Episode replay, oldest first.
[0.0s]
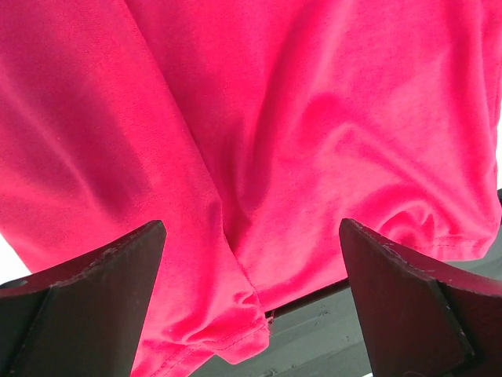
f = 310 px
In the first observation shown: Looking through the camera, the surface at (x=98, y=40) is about 12.1 cm away.
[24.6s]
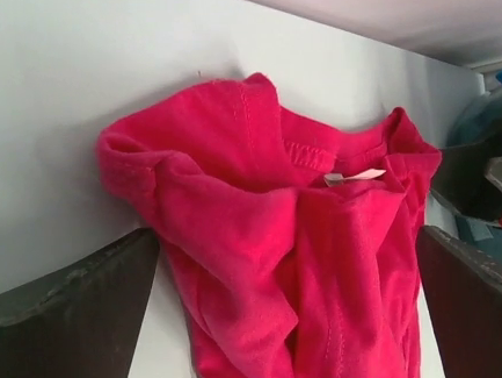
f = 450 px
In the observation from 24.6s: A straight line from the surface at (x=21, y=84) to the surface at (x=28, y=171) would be 2.5 cm long.
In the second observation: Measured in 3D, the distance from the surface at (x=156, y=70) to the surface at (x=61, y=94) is 3.9 cm.
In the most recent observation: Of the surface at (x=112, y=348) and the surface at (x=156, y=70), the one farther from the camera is the surface at (x=156, y=70).
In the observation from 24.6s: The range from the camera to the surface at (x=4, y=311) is 8.5 cm.
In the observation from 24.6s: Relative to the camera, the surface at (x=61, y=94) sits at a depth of 14.3 cm.
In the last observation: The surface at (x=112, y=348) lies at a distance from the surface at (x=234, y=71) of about 13.0 cm.
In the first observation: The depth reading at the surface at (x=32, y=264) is 15.7 cm.
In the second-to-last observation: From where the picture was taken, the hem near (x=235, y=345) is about 19.8 cm away.
